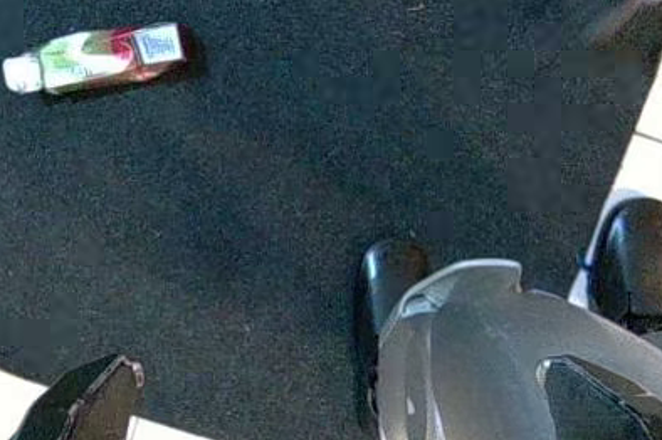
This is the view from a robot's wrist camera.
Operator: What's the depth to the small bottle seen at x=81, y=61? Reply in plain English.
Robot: In camera coordinates, the small bottle seen at x=81, y=61 has a depth of 58.5 cm.
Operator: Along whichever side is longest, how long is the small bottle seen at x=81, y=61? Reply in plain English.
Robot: At full length, the small bottle seen at x=81, y=61 measures close to 16.2 cm.
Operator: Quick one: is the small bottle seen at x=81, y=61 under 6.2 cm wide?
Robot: yes
